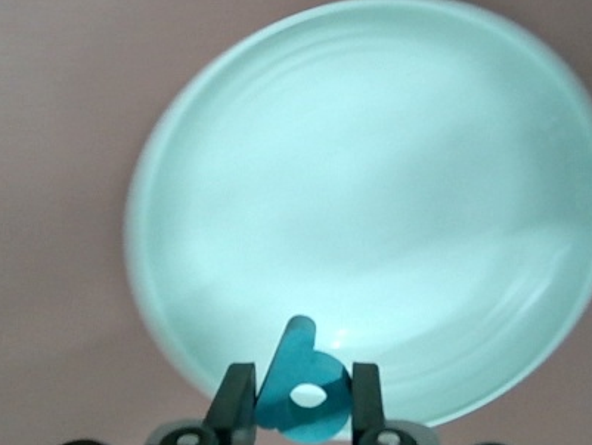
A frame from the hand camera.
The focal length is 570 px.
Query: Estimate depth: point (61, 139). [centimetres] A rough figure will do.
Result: 24cm
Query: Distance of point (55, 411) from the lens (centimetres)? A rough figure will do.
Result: 29cm
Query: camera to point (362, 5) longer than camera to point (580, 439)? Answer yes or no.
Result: No
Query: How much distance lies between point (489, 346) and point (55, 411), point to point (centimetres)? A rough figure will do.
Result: 21cm
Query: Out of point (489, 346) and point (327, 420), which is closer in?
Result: Point (327, 420)
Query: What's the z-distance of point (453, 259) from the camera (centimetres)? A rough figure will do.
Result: 26cm
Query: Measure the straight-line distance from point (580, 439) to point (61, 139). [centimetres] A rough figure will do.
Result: 31cm
